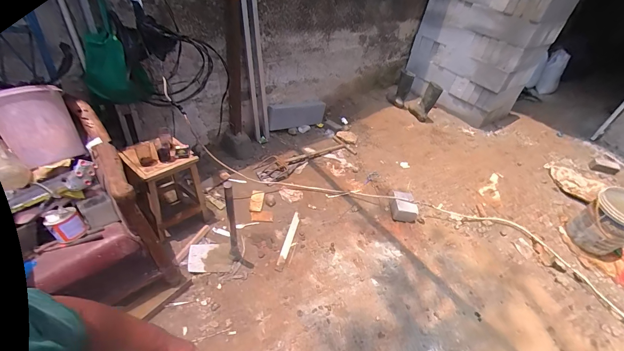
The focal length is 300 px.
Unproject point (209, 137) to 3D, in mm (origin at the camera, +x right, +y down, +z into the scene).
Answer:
(-730, -269, 2115)

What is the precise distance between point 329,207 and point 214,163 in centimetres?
83.1

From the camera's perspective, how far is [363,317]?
1466 mm

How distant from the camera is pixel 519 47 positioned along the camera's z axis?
7.556ft

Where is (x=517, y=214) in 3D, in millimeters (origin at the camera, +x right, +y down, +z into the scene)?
(1435, 274, 2066)

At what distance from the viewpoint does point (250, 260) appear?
1620 millimetres

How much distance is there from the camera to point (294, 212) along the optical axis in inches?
75.61

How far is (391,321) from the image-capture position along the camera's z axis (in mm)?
1466

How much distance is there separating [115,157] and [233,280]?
31.31 inches

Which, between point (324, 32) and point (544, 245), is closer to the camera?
point (544, 245)

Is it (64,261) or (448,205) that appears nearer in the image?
(64,261)

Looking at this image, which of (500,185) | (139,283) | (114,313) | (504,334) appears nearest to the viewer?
(114,313)

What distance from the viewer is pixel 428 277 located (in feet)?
5.50

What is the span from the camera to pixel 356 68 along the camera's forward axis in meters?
2.66

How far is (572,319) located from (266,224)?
1737 mm

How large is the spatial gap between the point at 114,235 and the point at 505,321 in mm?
1867

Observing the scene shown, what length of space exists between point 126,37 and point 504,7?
2581 millimetres

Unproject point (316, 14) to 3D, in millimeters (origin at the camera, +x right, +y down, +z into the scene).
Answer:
(28, -1113, 2049)

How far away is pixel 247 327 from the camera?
135.5 centimetres

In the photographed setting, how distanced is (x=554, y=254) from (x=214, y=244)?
81.87 inches

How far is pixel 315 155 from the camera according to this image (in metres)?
2.35

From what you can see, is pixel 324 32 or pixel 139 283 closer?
pixel 139 283

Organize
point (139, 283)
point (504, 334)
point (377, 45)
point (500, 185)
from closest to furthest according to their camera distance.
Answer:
point (139, 283)
point (504, 334)
point (500, 185)
point (377, 45)
